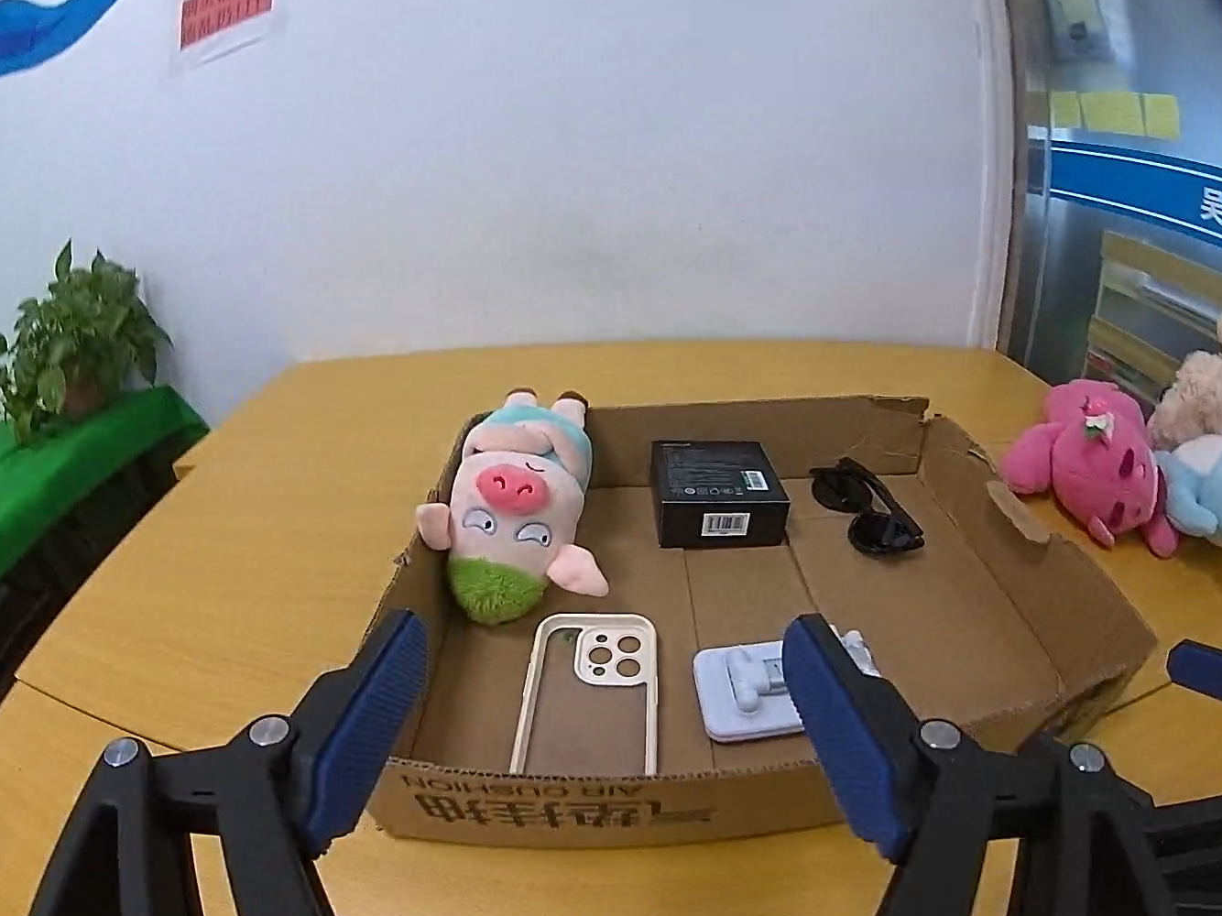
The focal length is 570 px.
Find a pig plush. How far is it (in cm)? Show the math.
Pixel: (506, 524)
Edges: (416, 517), (584, 497)
Span in the image = sqrt((584 - 416)^2 + (517 - 497)^2) = 169 px
Real span ≈ 11.1 cm
Depth = focal length * real span / span in the image = 570 * 11.1 / 169 = 37.4 cm
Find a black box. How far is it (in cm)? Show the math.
Pixel: (714, 491)
Edges: (652, 494), (786, 494)
Span in the image = 786 - 652 = 134 px
Real span ≈ 10.4 cm
Depth = focal length * real span / span in the image = 570 * 10.4 / 134 = 44.2 cm
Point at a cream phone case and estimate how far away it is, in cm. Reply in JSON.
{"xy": [587, 718], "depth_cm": 29.9}
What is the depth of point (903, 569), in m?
0.39
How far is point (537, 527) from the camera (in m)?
0.35
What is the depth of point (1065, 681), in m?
0.27
